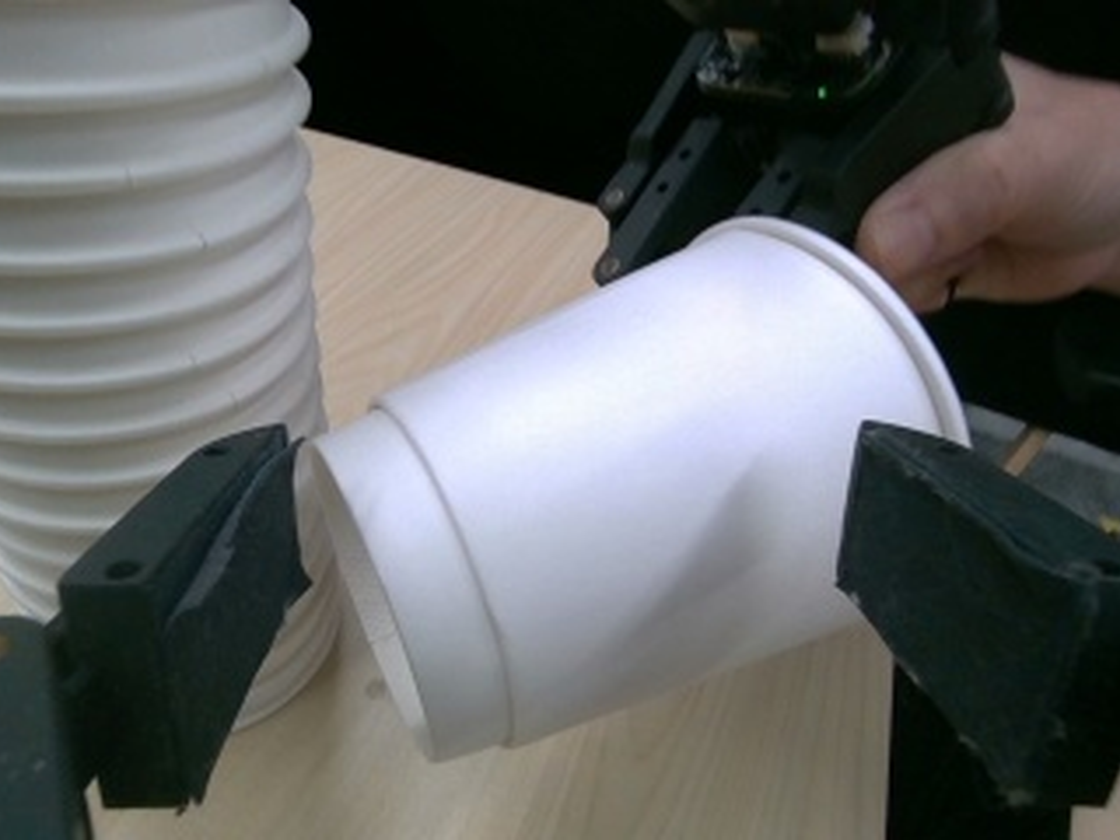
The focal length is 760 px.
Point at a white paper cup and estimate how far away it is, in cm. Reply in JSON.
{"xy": [586, 488], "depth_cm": 12.5}
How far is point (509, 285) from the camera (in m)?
0.445
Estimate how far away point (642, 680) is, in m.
0.136
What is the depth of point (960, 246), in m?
0.169
